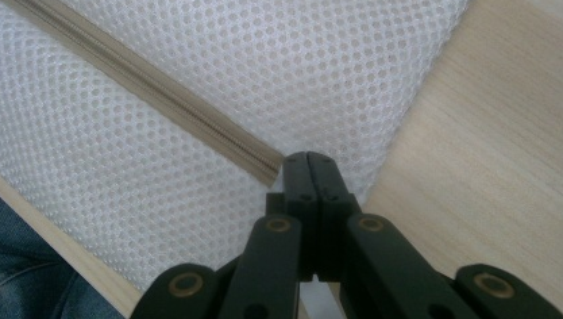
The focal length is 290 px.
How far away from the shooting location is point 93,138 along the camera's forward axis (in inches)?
4.61

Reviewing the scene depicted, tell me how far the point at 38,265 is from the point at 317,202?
24.8 centimetres

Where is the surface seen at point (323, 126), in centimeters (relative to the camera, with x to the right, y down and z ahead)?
(1.6, -1.2, 11.0)

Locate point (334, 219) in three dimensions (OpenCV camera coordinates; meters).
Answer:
(0.013, 0.014, 0.070)

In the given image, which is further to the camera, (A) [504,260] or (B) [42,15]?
(B) [42,15]

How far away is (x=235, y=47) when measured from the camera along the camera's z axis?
114mm

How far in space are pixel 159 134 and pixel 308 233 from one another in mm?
76

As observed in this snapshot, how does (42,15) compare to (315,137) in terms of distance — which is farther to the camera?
(42,15)

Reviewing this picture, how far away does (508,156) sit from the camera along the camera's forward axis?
10.5 centimetres

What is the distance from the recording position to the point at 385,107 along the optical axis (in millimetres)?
109

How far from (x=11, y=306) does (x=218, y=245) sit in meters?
0.19

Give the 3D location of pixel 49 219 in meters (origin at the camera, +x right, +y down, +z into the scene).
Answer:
(-0.101, 0.026, 0.126)

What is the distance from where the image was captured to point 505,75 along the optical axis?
105mm

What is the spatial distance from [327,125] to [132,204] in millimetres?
83

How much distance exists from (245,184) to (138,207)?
1.93 inches

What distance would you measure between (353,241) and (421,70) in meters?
0.08

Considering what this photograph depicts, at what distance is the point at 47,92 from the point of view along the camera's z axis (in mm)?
120

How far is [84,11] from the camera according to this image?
126mm

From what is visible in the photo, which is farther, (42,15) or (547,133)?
(42,15)

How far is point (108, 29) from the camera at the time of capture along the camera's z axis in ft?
0.41

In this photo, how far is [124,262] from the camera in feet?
0.38
